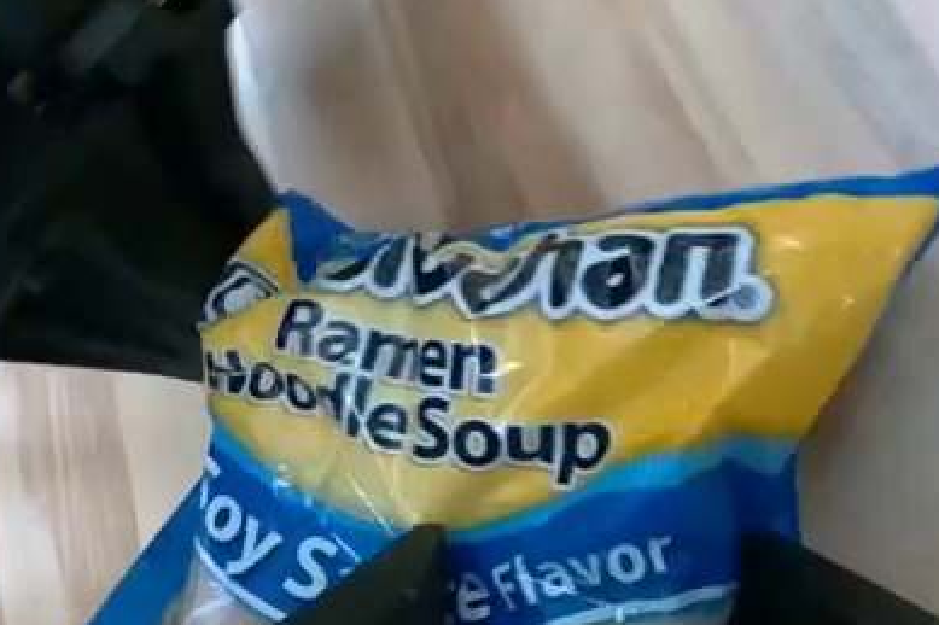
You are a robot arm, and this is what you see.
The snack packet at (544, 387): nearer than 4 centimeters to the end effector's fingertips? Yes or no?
Yes
